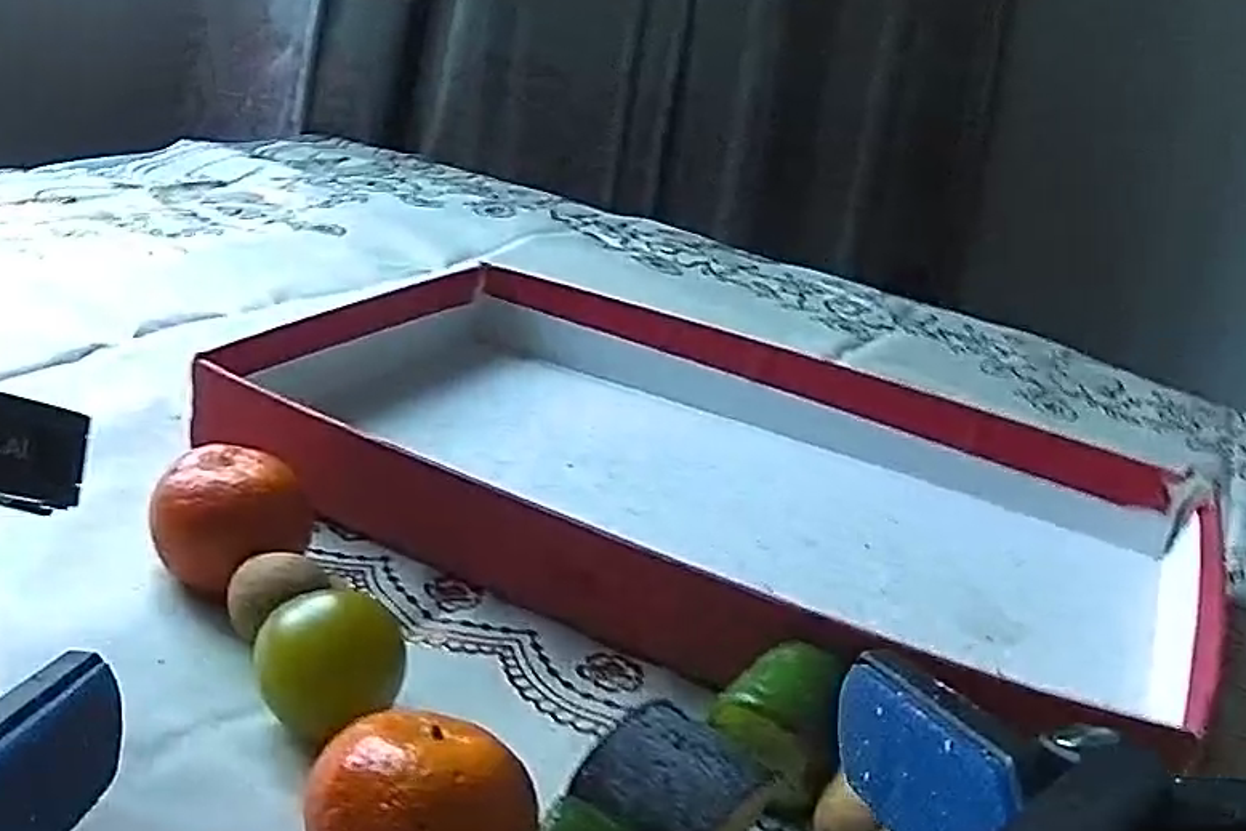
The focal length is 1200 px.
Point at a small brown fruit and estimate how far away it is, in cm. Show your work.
Location: (277, 575)
Opposite edges: (227, 615), (311, 559)
Apparent span = sqrt((311 - 227)^2 + (615 - 559)^2) = 101 px
True span: about 2.5 cm
Distance from the camera = focal length * true span / apparent span = 1200 * 2.5 / 101 = 29.7 cm
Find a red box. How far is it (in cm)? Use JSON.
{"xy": [702, 596], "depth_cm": 29.3}
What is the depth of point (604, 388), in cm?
48.8
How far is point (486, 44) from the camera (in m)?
0.960
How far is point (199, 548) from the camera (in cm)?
30.5
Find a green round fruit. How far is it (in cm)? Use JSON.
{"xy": [329, 663], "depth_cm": 25.6}
